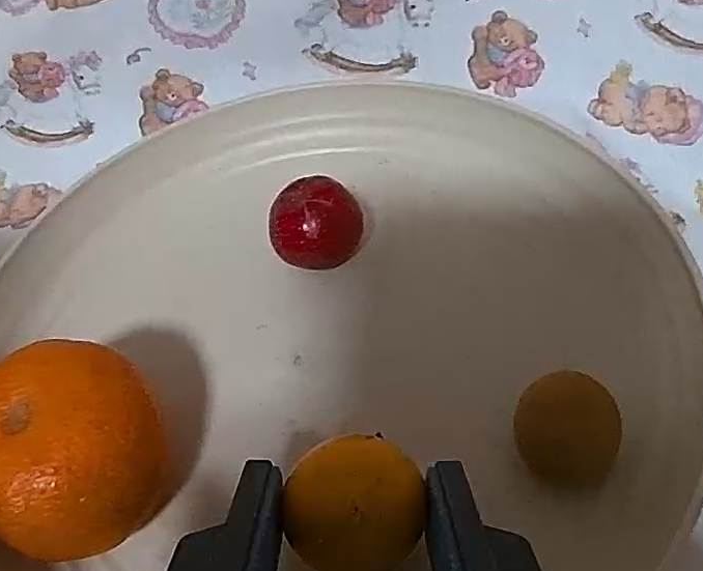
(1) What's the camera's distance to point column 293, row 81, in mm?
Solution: 241 millimeters
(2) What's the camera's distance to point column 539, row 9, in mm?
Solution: 224 millimeters
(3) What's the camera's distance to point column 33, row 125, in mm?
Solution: 239 millimeters
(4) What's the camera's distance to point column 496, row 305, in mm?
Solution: 165 millimeters
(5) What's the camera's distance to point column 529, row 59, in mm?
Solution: 235 millimeters
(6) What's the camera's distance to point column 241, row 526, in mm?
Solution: 96 millimeters
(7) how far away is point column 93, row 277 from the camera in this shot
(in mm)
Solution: 187 millimeters
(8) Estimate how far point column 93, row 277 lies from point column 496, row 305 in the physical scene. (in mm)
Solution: 121 millimeters
